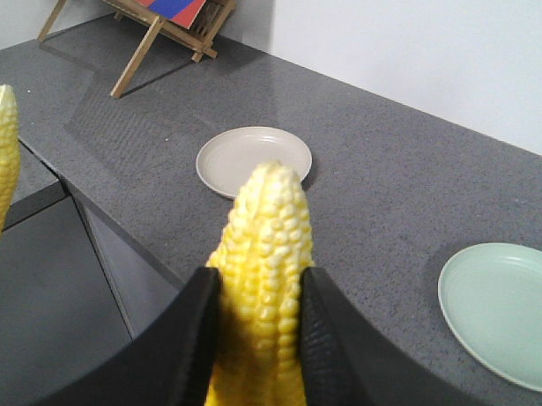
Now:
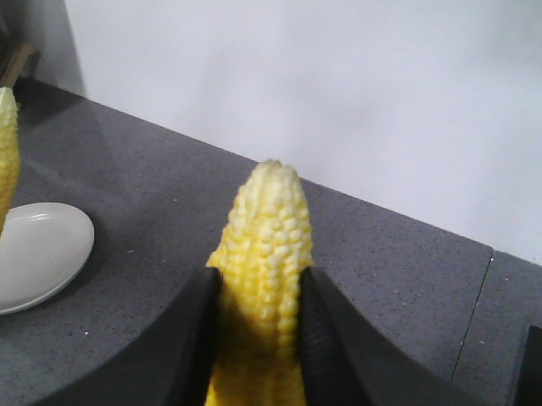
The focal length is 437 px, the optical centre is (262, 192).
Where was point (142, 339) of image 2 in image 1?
on the gripper
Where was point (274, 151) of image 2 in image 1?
[459, 108]
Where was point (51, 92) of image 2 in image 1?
[241, 44]
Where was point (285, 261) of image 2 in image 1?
moved
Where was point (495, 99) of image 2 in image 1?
out of view
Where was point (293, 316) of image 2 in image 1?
moved
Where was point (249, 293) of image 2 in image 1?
moved
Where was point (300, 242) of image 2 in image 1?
moved
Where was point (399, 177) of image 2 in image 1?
out of view
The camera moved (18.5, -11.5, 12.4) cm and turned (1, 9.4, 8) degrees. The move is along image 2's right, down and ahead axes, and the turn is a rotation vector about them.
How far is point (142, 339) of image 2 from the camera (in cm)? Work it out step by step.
Match in image 1: it moves with the camera, so can't triangulate
Depth by eye ≈ 8.0 cm
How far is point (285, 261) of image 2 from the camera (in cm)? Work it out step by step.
Match in image 1: it moved, so can't triangulate
Depth by eye ≈ 10.8 cm
